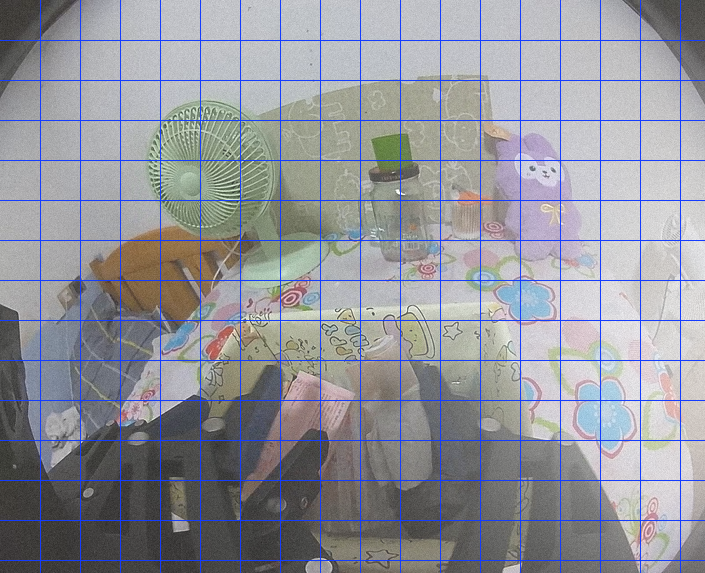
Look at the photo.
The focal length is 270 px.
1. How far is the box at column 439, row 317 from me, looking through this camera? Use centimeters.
16.8 centimetres
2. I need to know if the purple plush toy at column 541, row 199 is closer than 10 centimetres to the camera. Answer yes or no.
no
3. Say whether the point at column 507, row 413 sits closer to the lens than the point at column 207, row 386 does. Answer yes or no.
yes
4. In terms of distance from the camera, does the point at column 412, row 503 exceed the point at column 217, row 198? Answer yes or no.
no
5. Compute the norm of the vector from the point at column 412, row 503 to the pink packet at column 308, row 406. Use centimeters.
8.1 centimetres
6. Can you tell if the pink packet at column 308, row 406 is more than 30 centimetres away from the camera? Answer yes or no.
no
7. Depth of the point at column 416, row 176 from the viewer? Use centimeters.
33.1 centimetres
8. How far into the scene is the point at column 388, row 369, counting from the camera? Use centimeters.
14.0 centimetres
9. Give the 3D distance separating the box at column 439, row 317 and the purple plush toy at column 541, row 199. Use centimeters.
29.8 centimetres
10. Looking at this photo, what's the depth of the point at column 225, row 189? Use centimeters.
29.8 centimetres
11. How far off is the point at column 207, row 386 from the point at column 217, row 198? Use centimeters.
25.4 centimetres
